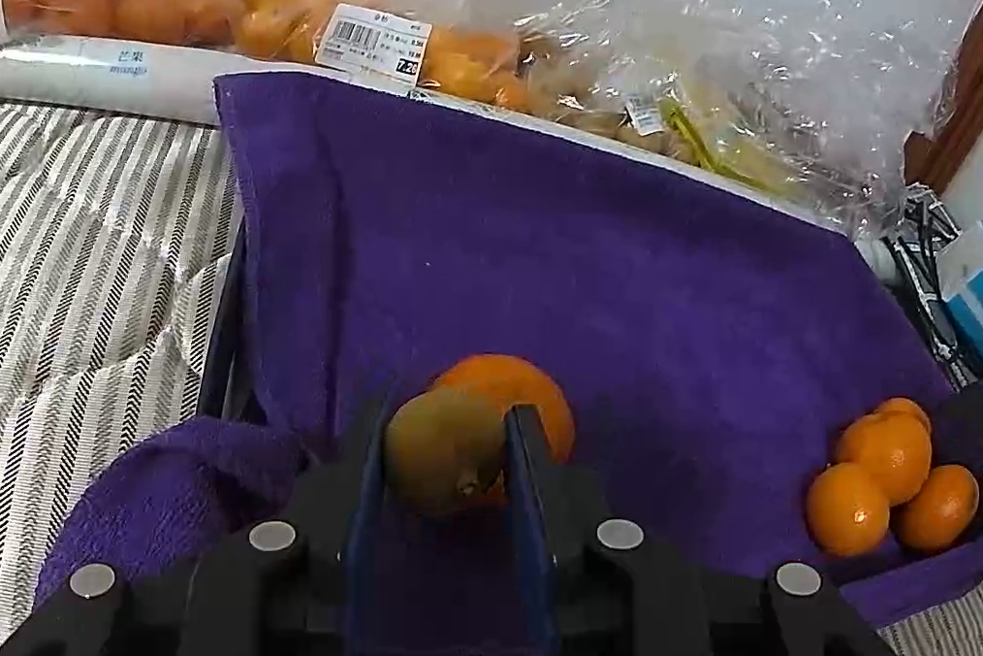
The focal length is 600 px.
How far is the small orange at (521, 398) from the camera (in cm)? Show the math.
Real size ≈ 3.6 cm
Endpoints: (460, 361), (574, 431)
Size in the image = √((574 − 460)² + (431 − 361)²) = 134 px
Depth = focal length × real size / size in the image = 600 × 3.6 / 134 = 16.1 cm
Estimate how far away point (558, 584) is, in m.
0.070
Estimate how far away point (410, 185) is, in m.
0.235
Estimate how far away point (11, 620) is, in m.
0.093
